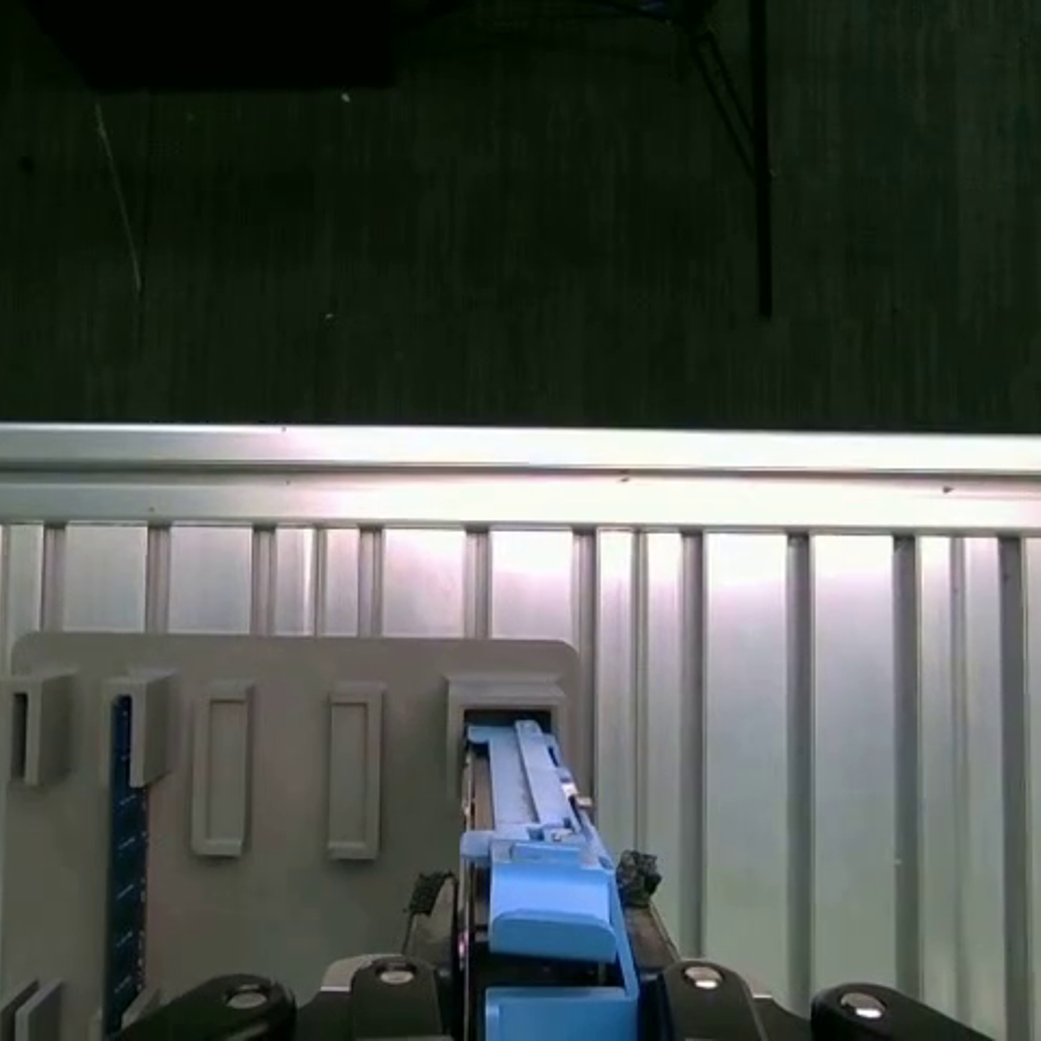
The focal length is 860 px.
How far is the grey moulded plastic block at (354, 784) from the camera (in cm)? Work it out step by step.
Physical span ≈ 6.0 cm
Edges: (352, 859), (358, 684)
Span in pixels = √((358 − 352)² + (859 − 684)²) = 175 px
Depth = focal length × physical span / span in pixels = 860 × 6.0 / 175 = 29.5 cm
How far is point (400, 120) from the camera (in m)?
1.139
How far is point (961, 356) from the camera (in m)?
1.105
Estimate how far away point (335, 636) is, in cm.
30.8
